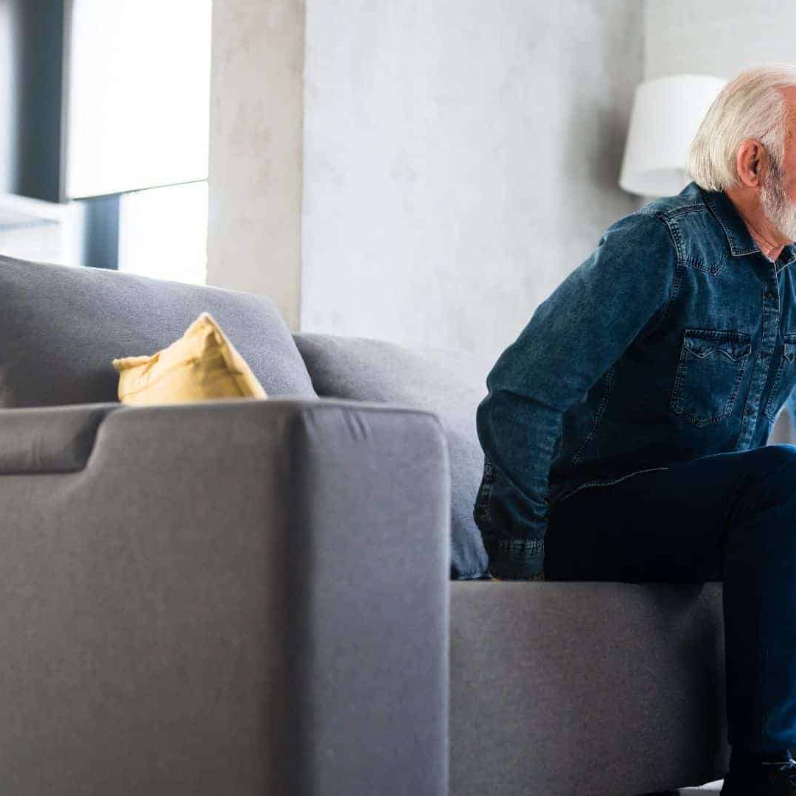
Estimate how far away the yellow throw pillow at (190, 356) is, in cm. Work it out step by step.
Endpoints: (117, 397), (263, 387)
True size ≈ 17.0 cm
Apparent size = √((263 − 117)² + (397 − 387)²) = 146 px
Focal length ≈ 1400 px
Depth = focal length × true size / apparent size = 1400 × 17.0 / 146 = 163.0 cm
